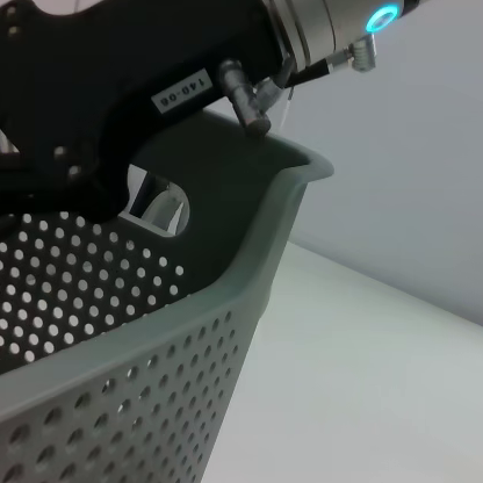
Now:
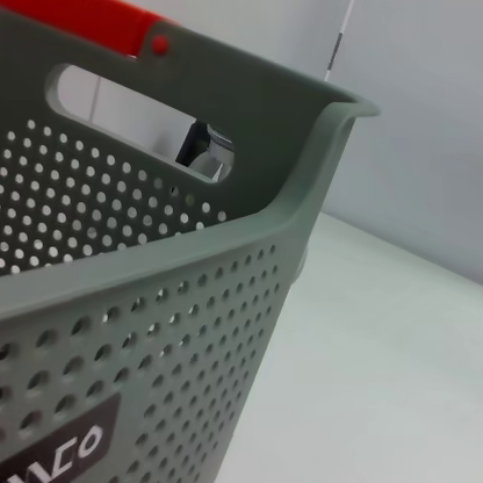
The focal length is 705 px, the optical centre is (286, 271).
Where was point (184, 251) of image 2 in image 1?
[131, 341]
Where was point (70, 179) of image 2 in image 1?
[23, 234]
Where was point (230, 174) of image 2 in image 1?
[187, 229]
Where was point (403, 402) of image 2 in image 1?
[371, 441]
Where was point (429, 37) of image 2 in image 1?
[387, 67]
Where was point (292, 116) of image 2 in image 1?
[246, 171]
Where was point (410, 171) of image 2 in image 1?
[373, 198]
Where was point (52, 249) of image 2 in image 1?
[7, 305]
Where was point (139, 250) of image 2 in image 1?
[81, 348]
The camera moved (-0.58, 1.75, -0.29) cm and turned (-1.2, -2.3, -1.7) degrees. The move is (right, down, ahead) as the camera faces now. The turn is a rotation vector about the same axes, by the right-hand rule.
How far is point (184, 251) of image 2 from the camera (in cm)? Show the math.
Same point in image 1: (131, 341)
Lens distortion: small
Corrected for the turn = (131, 341) rotated by (1.2, 2.3, 1.7) degrees = (159, 321)
Parallax in y = 321 - 251 = 70 px
Pixels from centre = 321 - 271 = 50 px
Depth = (focal length * move down - pixels from centre * move ahead) / parallax = (705 * 1.75 - 50 * (-0.29)) / 70 = (1233.75 - (-14.5)) / 70 = 1248.25 / 70 = 17.8 cm
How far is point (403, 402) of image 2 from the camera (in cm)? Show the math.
Same point in image 1: (371, 441)
Lens distortion: small
Corrected for the turn = (371, 441) rotated by (1.2, 2.3, 1.7) degrees = (394, 429)
Parallax in y = 429 - 402 = 27 px
Pixels from centre = 429 - 271 = 158 px
Depth = (focal length * move down - pixels from centre * move ahead) / parallax = (705 * 1.75 - 158 * (-0.29)) / 27 = (1233.75 - (-45.82)) / 27 = 1279.57 / 27 = 47.4 cm
